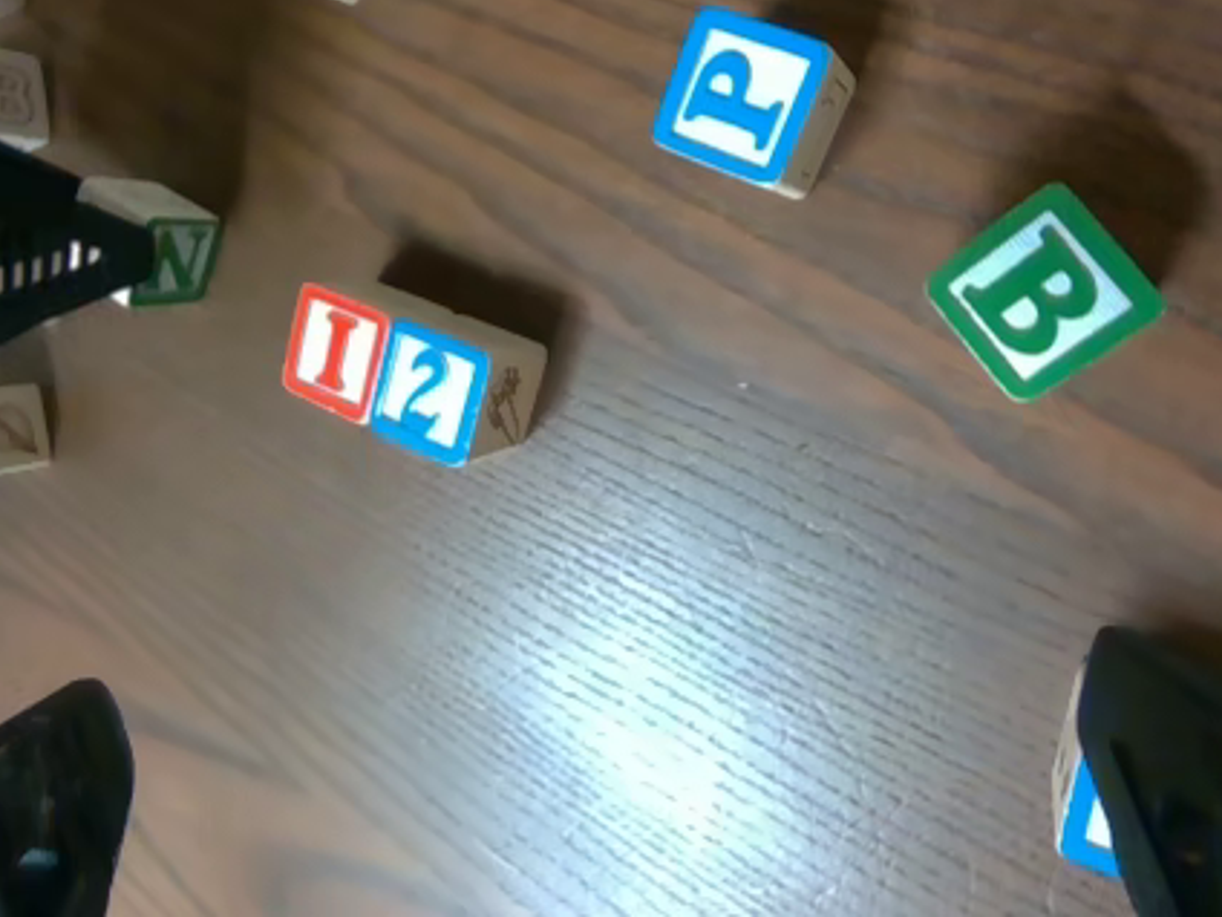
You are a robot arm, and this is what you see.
- If this photo were turned upside down, would the blue-edged cube at pixel (762, 90) show up to the left or right of the block at pixel (1041, 295)?
- right
- If the block at pixel (1041, 295) rolls and bumps the blue-edged cube at pixel (762, 90), does the blue-edged cube at pixel (762, 90) get pushed left or right as the camera sees it?
- left
- Zoomed in at the top of this image and scrolling down, which of the blue-edged cube at pixel (762, 90) or the block at pixel (1041, 295) comes into view first?
- the blue-edged cube
